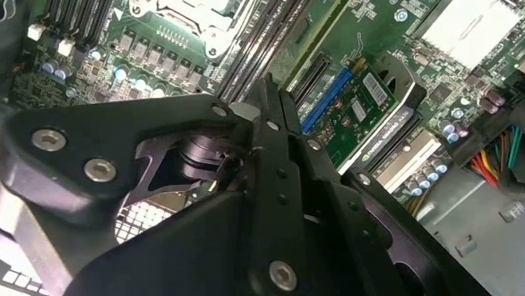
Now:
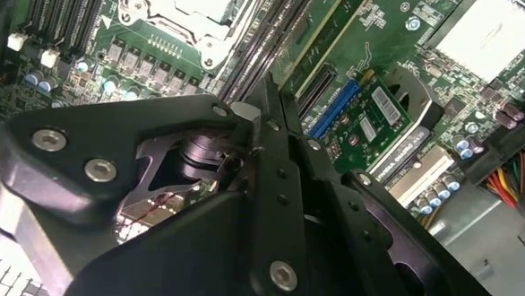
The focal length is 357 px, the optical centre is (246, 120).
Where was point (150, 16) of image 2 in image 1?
[158, 8]
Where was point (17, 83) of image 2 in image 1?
[34, 72]
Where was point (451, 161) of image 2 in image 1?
[438, 145]
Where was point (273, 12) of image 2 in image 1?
[272, 4]
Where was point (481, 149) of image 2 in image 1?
[466, 133]
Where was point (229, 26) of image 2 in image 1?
[232, 17]
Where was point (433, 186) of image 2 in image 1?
[422, 169]
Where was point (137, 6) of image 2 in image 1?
out of view
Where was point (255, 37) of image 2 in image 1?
[256, 28]
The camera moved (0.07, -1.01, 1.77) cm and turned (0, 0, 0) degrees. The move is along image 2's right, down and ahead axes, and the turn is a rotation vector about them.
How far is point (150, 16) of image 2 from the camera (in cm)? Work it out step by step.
In image 1: (158, 8)
Lens distortion: small
With the camera's turn undone = (158, 8) rotated by (0, 0, 0) degrees = (158, 8)
Parallax in x = 158 - 150 = 8 px, too small to triangulate
Depth by eye ≈ 20.8 cm
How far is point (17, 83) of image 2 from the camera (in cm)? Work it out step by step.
In image 1: (34, 72)
Lens distortion: small
With the camera's turn undone = (34, 72) rotated by (0, 0, 0) degrees = (34, 72)
Parallax in x = 34 - 17 = 17 px
Pixels from centre = 34 - 246 = -212 px
Depth = (focal length × move right - pixels from centre × move ahead) / parallax = (357 × 0.07 - (-212) × 1.77) / 17 = (24.99 - (-375.24)) / 17 = 400.23 / 17 = 23.5 cm
